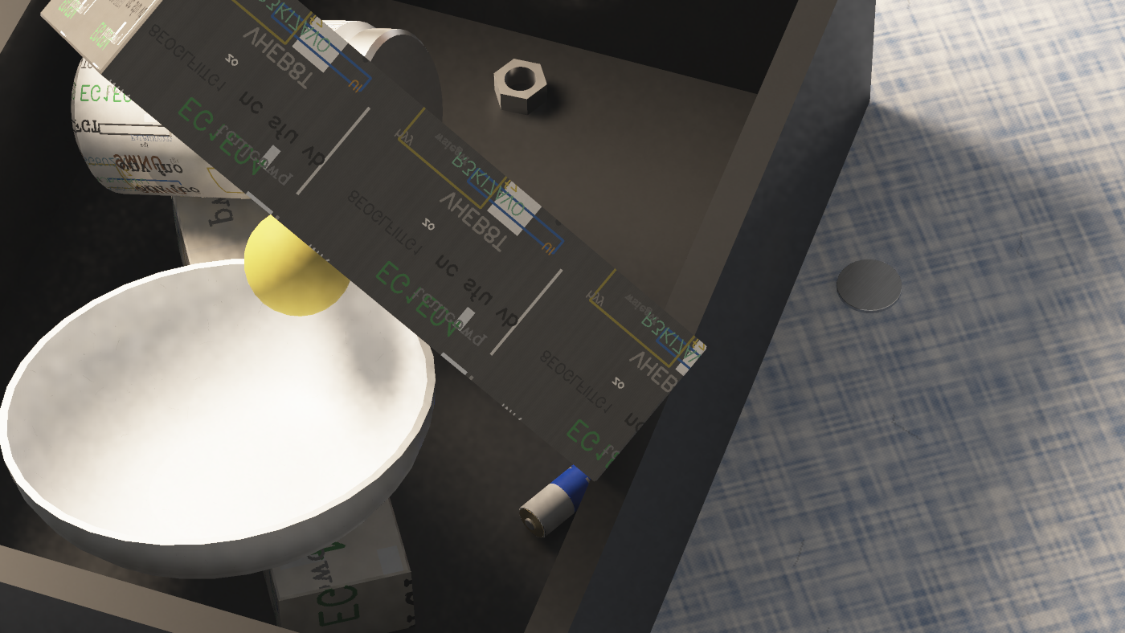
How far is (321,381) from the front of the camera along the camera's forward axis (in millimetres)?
1612

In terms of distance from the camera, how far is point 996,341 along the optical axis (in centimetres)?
168.3

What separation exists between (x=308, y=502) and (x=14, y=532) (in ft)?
0.423

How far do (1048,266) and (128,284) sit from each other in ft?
1.189

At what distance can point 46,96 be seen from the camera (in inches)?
66.17

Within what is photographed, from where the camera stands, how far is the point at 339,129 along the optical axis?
1.391 meters

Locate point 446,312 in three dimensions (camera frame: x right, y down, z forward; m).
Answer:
(-0.038, -0.001, 1.410)

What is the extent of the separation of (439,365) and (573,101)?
0.468 ft

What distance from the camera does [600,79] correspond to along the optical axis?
1764 millimetres

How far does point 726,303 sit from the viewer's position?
1.577m

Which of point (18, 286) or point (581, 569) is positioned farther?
point (18, 286)

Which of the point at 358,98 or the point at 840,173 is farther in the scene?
the point at 840,173

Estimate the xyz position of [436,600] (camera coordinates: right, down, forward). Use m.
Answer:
(-0.046, 0.105, 1.609)

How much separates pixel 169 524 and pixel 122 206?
0.654ft

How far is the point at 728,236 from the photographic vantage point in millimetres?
1562

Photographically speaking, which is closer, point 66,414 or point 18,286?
point 66,414

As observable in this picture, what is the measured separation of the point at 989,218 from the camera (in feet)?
5.644
